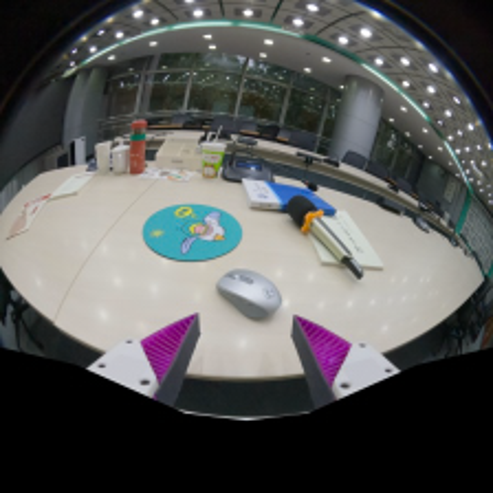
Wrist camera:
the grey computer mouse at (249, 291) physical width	61 millimeters
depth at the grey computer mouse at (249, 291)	261 millimeters
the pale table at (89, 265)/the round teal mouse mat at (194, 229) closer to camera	the pale table
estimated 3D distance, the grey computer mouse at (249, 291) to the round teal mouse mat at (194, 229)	206 millimeters
